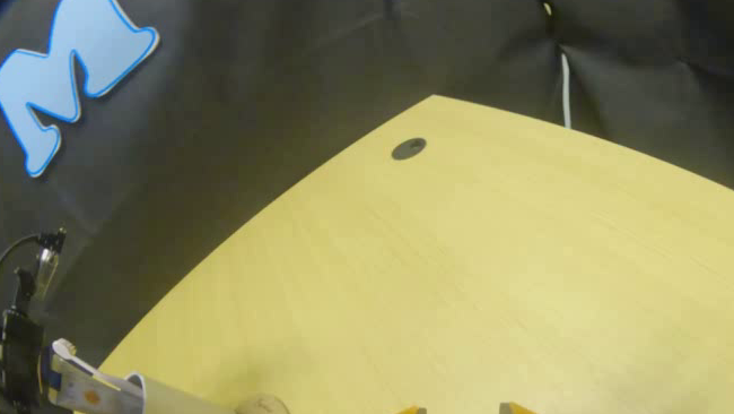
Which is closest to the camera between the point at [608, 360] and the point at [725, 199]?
point at [608, 360]
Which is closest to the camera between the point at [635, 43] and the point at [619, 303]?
point at [619, 303]
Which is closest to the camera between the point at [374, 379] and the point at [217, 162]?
point at [374, 379]
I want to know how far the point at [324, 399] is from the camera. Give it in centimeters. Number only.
29.4
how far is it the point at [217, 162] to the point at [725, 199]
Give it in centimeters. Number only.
70.0
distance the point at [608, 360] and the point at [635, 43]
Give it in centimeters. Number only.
65.3
